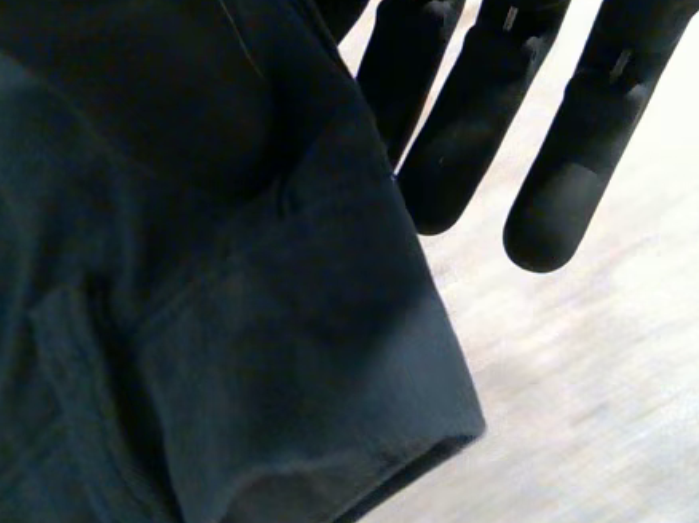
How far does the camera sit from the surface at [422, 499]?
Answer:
51.5 cm.
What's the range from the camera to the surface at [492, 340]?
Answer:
56.0 cm.
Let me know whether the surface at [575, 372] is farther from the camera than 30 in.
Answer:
No.
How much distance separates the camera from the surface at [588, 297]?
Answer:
57.9 cm.
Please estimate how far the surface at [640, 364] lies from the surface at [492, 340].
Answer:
13.6 cm.
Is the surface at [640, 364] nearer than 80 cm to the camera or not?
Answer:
Yes.
